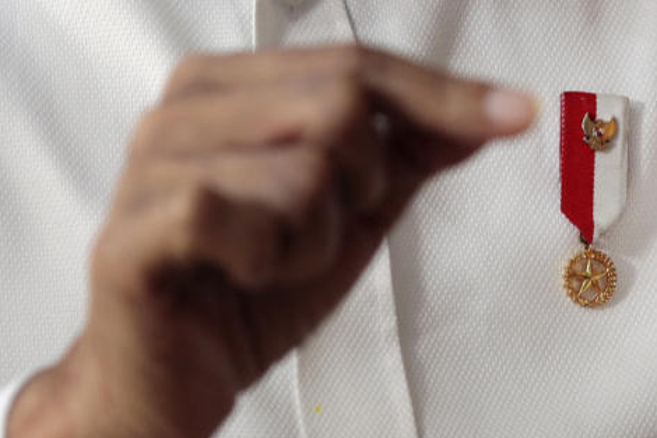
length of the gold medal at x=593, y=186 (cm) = 5
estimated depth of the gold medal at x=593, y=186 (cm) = 50
